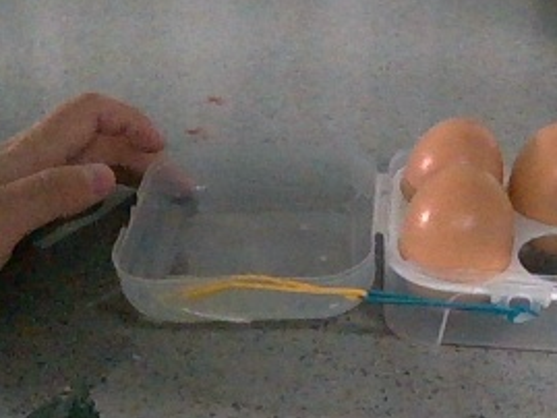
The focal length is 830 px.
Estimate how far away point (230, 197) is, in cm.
40.8
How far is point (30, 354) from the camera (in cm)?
30.7
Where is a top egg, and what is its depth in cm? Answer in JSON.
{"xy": [460, 139], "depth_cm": 33.9}
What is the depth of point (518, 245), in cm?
31.6
